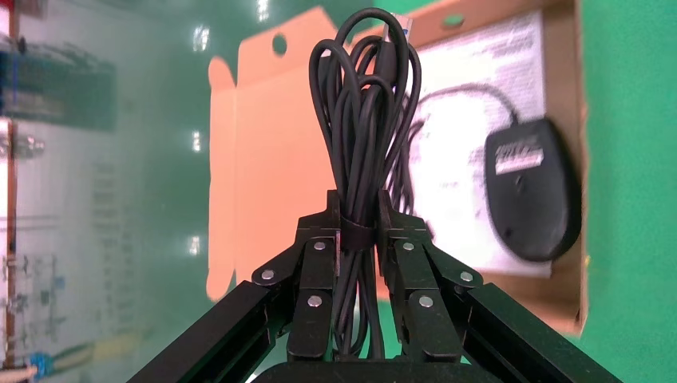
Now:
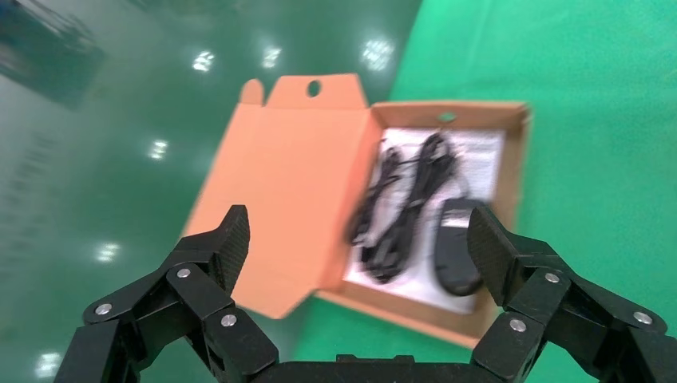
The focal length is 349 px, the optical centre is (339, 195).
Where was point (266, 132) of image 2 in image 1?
[248, 116]
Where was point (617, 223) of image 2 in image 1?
out of view
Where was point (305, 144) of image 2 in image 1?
[293, 115]
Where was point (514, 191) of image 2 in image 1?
[578, 93]
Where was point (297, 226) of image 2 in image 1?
[315, 214]
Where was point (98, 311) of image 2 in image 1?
on the gripper
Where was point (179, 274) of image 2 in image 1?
on the gripper
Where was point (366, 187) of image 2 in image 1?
hidden
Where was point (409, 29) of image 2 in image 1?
out of view
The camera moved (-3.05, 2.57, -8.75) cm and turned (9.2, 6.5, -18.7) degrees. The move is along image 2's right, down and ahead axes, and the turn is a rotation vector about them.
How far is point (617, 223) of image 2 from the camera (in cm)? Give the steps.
Match in image 1: out of view, so can't triangulate
Depth by eye ≈ 31.3 cm
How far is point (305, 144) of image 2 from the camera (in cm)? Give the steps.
Match in image 1: (293, 115)
Lens distortion: small
Corrected for the turn = (293, 115) rotated by (-9.2, -6.5, 18.7) degrees = (273, 154)
Disparity in x = 273 - 305 = -32 px
Pixels from centre = 273 - 339 = -66 px
Depth = (focal length * move right - pixels from centre * move ahead) / disparity = (349 * (-3.05) - (-66) * (-8.75)) / (-32) = (-1064.45 - 577.5) / (-32) = -1641.95 / (-32) = 51.3 cm
